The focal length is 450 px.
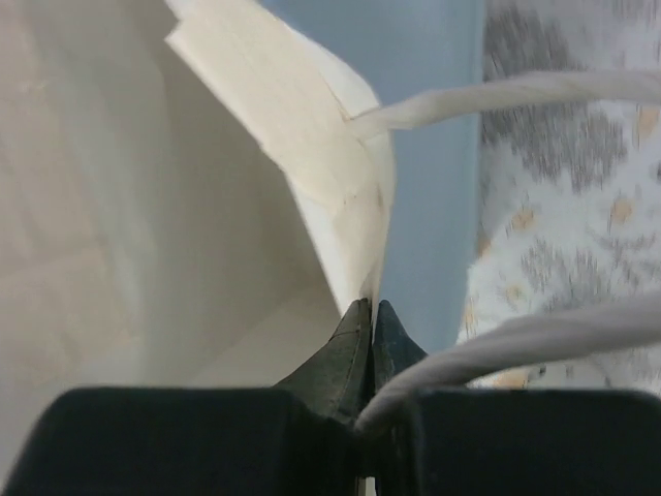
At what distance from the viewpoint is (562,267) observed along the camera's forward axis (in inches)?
11.83

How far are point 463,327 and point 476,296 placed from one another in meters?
0.029

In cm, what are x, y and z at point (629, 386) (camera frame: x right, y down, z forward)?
(21.7, 10.1, 30.1)

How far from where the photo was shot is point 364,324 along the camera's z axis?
0.379 feet

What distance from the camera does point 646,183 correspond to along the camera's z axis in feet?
0.870

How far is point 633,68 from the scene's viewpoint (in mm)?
253

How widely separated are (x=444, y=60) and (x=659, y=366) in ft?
0.856

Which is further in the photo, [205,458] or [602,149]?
[602,149]

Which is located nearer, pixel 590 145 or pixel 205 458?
pixel 205 458

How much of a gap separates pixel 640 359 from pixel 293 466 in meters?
0.347

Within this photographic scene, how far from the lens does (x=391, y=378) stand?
8.1 cm

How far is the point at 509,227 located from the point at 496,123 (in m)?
0.074

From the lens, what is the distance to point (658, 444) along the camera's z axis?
0.028 m

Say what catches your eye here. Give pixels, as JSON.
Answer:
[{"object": "rope handle", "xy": [594, 93]}]

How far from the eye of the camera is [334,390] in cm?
7.6

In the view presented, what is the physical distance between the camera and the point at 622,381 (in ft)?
0.992

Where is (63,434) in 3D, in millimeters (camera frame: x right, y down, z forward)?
(-19, 13, 34)

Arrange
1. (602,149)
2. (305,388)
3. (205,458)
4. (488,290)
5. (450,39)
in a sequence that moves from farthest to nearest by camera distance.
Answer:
(488,290) > (450,39) > (602,149) > (305,388) > (205,458)
